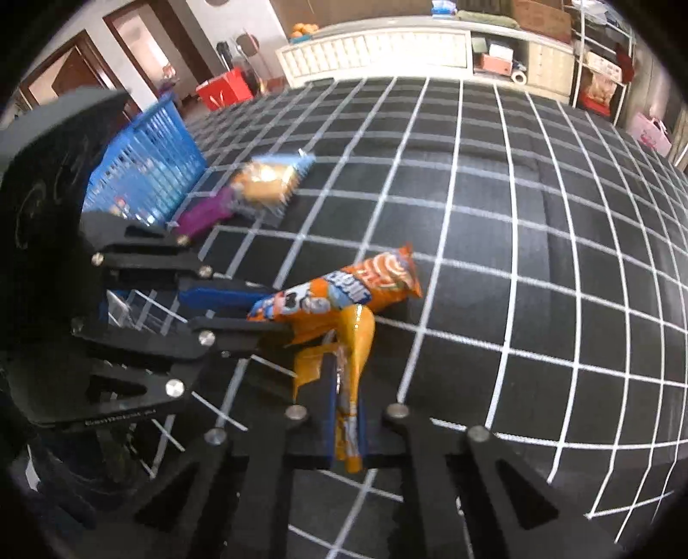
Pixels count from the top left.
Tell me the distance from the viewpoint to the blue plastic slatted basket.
0.214 m
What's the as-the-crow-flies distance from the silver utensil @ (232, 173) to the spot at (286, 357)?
not in frame
